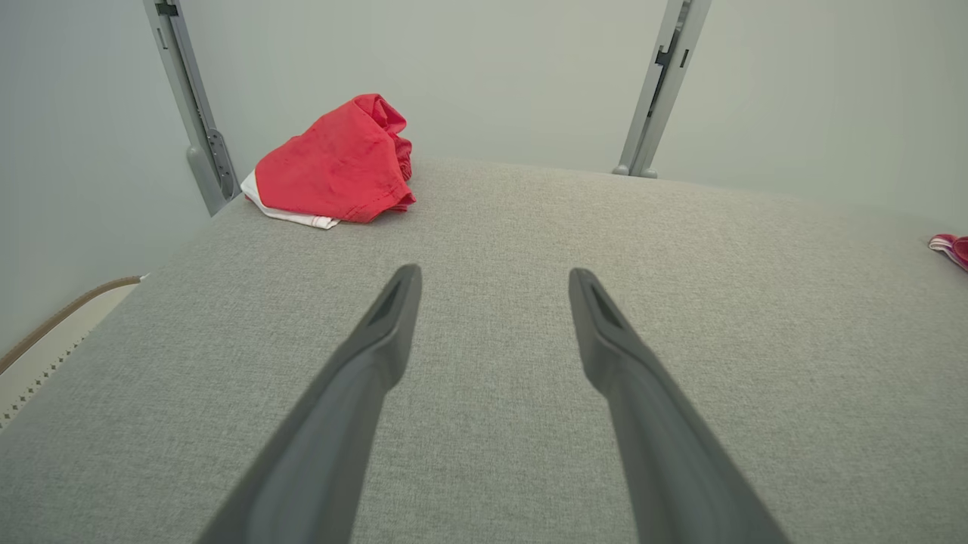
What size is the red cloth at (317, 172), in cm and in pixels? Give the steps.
Actual size ≈ 16.7 cm
Opposite edges: (259, 191), (411, 144)
Size in the image = √((411 - 259)² + (191 - 144)²) = 159 px
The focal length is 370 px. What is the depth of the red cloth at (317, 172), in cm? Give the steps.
Distance from the camera = focal length · actual size / size in the image = 370 · 16.7 / 159 = 38.9 cm
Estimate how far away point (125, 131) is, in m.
0.587
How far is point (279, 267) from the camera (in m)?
0.312
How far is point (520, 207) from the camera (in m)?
0.409
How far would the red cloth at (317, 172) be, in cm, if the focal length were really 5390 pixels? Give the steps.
Distance from the camera = focal length · actual size / size in the image = 5390 · 16.7 / 159 = 566.1 cm
